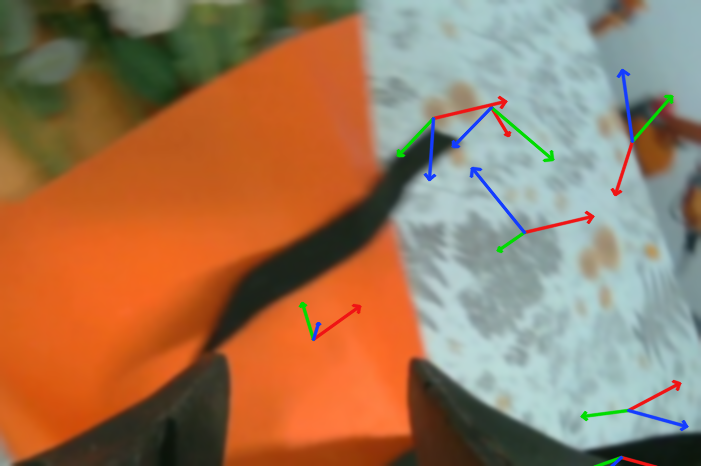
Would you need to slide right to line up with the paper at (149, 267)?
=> No
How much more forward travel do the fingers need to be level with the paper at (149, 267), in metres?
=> 0.093
